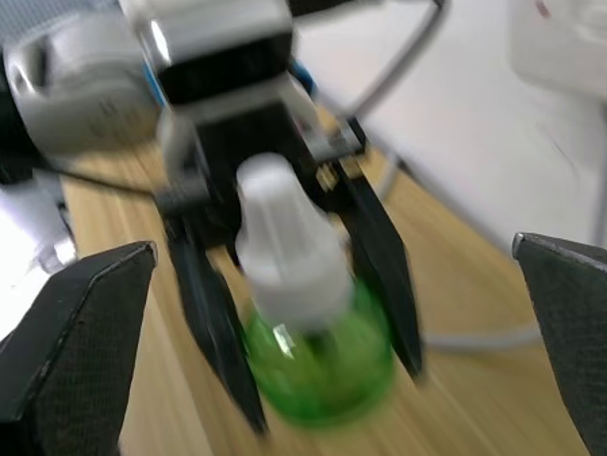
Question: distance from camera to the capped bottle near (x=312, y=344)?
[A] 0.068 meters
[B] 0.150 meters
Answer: B

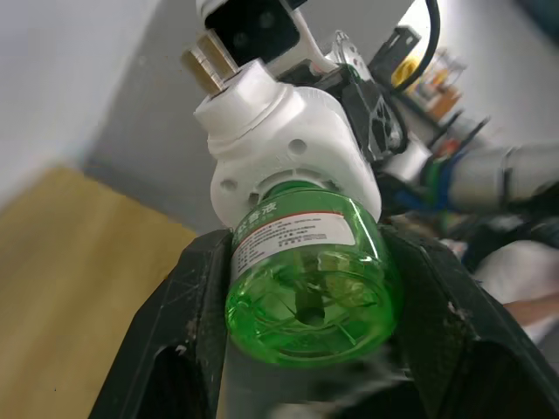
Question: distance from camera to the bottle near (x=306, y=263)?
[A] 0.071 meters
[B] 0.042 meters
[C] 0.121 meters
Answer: A

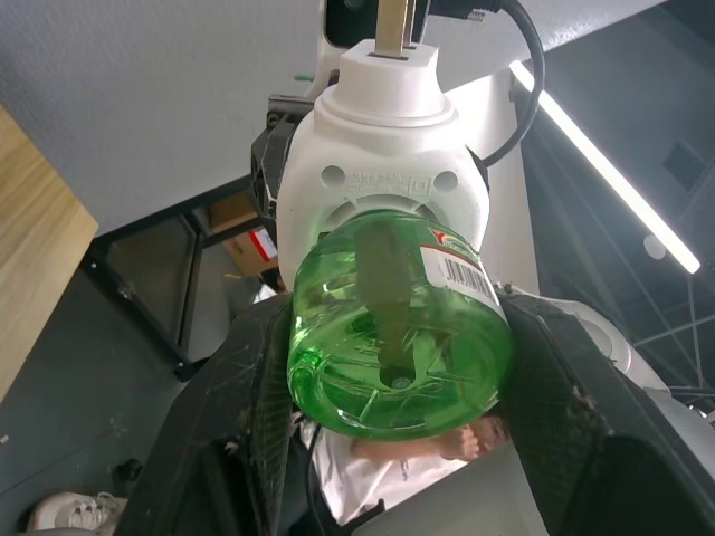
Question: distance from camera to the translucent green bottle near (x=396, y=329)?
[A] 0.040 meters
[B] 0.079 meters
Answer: B

